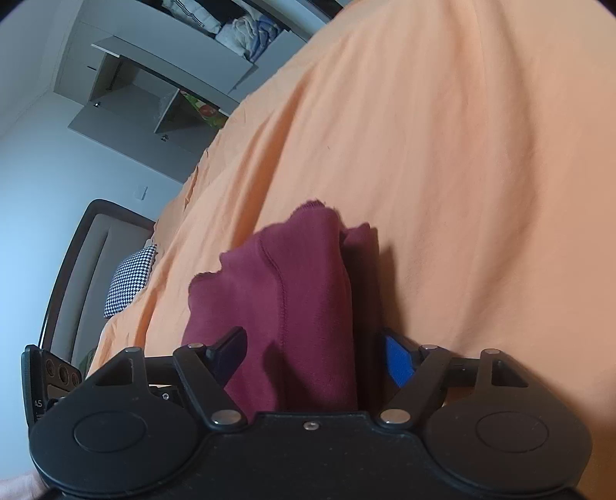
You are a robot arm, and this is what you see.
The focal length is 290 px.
camera depth of the spot at (468, 375)	7.9 centimeters
farther one between the spot at (390, 134) and the spot at (241, 450)	the spot at (390, 134)
sensor-to-spot at (456, 474) distance	4.0 centimeters
the spot at (112, 160) compared to the spot at (525, 320), nearer	the spot at (525, 320)
the spot at (433, 144) depth	15.7 centimeters
estimated 3D distance, the spot at (456, 474) to the spot at (525, 320)	8.4 centimeters
